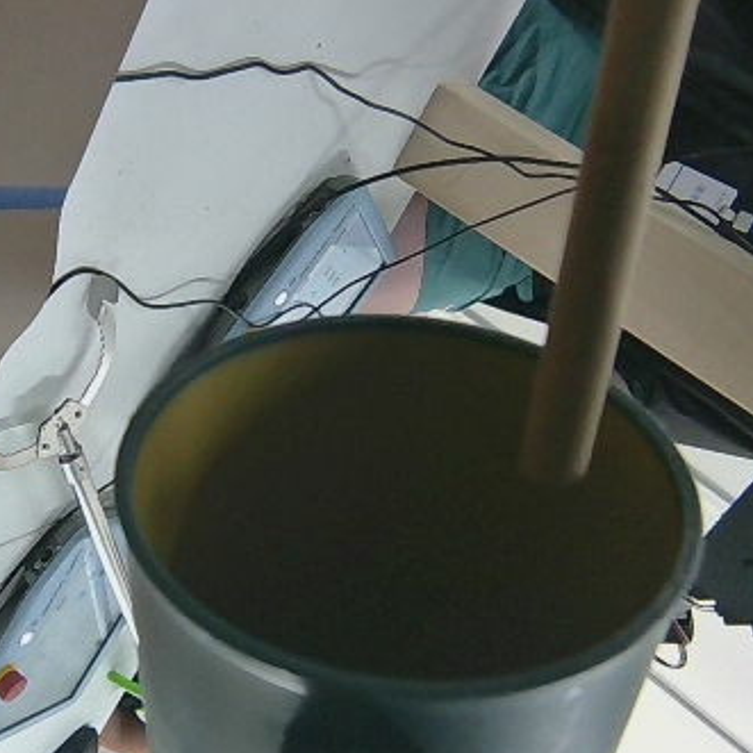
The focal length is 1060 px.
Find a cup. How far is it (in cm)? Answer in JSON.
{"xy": [401, 638], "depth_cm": 18.6}
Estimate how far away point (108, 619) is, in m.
1.132
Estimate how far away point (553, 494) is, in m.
0.166
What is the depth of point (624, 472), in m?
0.155
